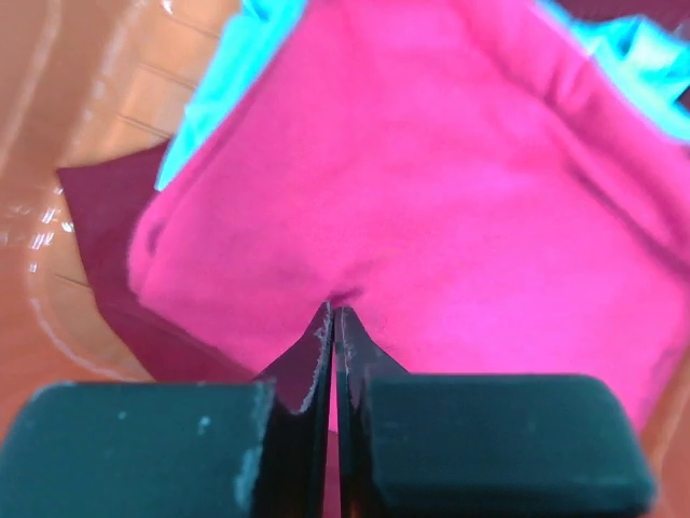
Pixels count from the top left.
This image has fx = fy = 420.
Out of the point at (459, 353) and the point at (96, 164), closest to the camera is the point at (459, 353).
In this image, the depth of the point at (256, 78) is roughly 17.0 cm.
The estimated depth of the point at (568, 259) from the camera is 18.1 cm.
Along the camera's viewing axis, the point at (94, 37) is 21.5 cm out.
The z-distance from the camera to the point at (13, 295) is 21.8 cm.
Relative to the camera, the point at (314, 212) sits at a depth of 16.8 cm.
